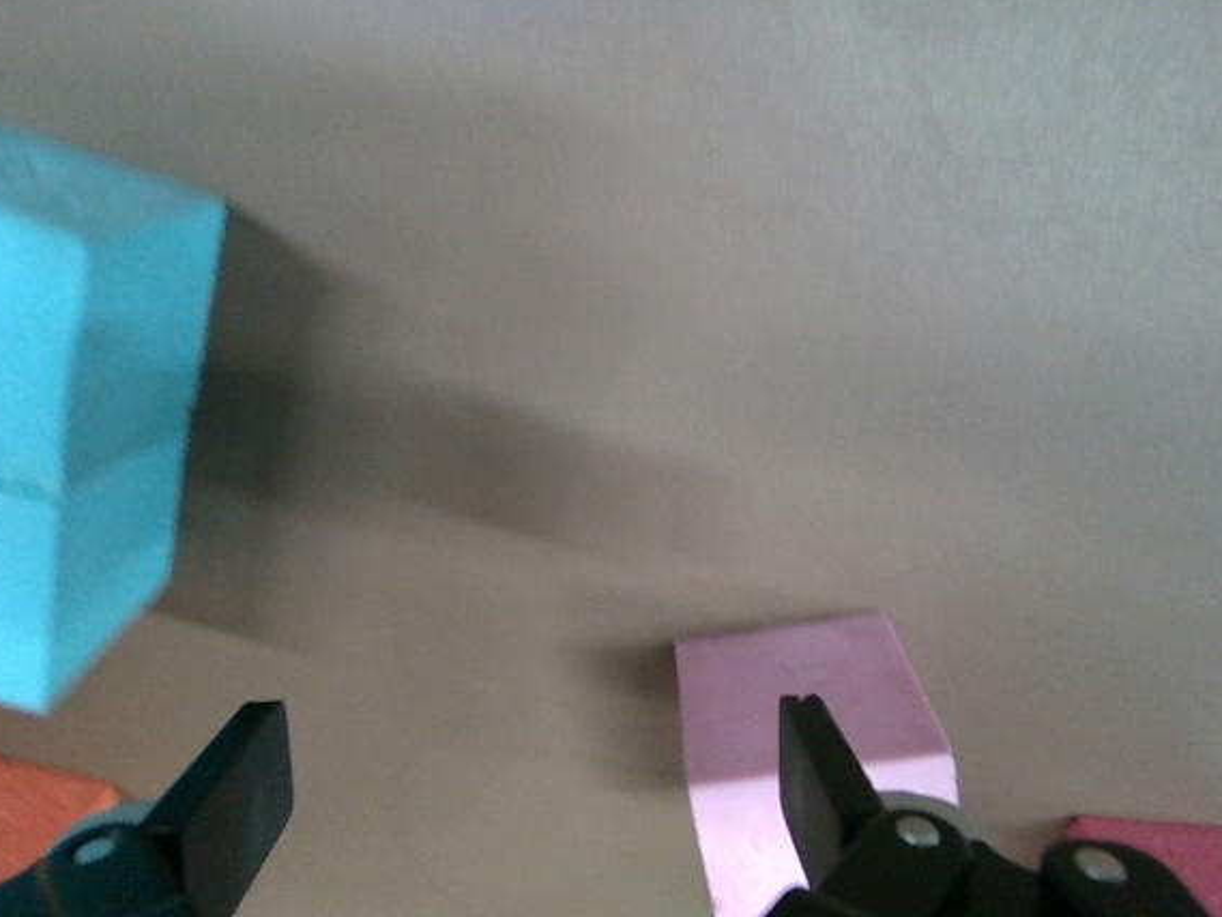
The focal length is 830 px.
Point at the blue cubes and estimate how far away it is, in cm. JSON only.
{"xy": [31, 424], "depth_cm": 16.9}
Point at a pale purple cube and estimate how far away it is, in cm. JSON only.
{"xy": [737, 718], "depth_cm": 21.7}
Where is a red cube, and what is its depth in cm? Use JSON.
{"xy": [1188, 853], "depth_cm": 25.9}
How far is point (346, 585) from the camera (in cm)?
24.8
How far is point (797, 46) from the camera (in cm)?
19.3
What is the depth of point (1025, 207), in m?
0.204
